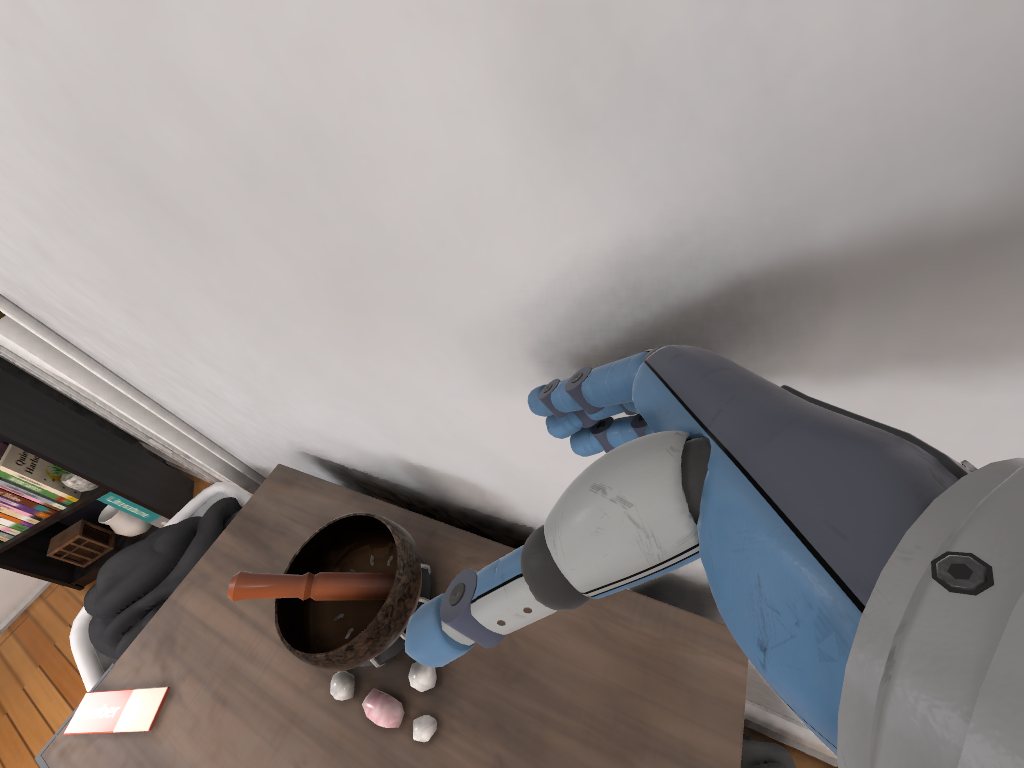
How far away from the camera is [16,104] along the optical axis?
0.227 m

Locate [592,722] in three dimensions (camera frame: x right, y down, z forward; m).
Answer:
(0.062, 0.261, 0.315)

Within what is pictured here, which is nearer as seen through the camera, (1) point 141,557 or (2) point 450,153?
(2) point 450,153

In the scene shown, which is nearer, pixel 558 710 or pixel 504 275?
pixel 504 275

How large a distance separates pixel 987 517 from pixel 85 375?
43.05 inches

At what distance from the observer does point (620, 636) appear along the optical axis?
13.63 inches

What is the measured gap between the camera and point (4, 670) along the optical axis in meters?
1.361

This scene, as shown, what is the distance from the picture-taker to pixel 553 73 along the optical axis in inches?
4.45

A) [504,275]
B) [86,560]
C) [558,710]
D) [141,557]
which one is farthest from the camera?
[86,560]

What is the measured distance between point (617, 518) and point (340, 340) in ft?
0.852

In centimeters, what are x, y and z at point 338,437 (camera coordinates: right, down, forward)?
(-20.4, 6.3, 48.0)

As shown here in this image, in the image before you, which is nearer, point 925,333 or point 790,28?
point 790,28

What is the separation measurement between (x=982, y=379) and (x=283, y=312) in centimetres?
35.4

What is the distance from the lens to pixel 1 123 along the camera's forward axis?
248 millimetres

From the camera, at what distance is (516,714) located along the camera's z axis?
0.331 meters

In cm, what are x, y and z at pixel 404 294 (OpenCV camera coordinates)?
(-5.7, -4.8, 21.7)

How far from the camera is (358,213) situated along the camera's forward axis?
0.607 feet

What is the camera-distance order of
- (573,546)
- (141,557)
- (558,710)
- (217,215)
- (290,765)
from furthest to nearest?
(141,557) > (290,765) > (558,710) > (217,215) > (573,546)

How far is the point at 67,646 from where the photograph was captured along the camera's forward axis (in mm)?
1356

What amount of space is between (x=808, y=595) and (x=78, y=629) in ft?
3.916

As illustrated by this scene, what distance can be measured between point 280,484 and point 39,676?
1613mm

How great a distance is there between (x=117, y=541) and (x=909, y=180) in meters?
2.240

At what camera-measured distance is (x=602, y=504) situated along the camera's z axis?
7.9 cm
